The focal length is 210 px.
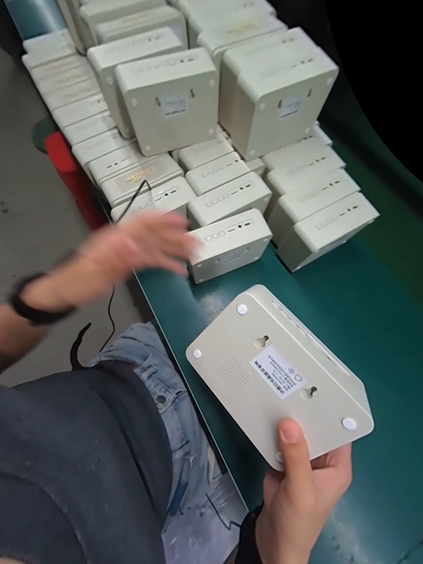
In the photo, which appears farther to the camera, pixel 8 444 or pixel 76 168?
pixel 76 168

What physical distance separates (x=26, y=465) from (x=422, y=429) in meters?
0.599

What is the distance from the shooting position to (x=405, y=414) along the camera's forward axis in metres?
0.423

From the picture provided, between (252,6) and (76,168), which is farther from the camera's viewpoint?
(76,168)

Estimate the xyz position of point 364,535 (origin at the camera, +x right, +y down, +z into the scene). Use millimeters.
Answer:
(205, 340, 277)

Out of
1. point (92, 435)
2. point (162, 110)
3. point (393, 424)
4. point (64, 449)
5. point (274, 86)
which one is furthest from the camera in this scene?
point (393, 424)

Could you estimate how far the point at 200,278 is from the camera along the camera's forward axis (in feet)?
1.245

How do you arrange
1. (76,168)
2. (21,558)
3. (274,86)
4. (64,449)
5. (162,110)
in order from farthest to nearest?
(76,168) → (162,110) → (274,86) → (64,449) → (21,558)

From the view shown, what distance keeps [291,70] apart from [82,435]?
0.496 m

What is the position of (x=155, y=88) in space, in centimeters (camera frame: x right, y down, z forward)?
(-7.5, -26.1, 27.9)

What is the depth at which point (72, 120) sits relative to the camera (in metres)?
0.395

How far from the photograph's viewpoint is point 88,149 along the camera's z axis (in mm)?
375

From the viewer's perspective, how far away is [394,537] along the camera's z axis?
0.299 meters

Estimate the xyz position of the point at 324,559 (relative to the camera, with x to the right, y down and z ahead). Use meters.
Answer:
(0.151, 0.371, 0.276)

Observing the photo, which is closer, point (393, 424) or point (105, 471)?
point (105, 471)

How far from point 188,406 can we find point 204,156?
46.5 cm

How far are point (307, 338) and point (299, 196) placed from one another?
0.253 m

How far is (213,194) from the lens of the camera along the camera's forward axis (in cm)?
34.2

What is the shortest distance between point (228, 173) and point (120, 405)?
40.2cm

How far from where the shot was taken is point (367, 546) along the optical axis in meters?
0.276

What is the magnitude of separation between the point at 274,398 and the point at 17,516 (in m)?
0.193

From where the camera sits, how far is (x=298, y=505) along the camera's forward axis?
16.1 cm

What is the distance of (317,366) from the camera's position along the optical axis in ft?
0.536
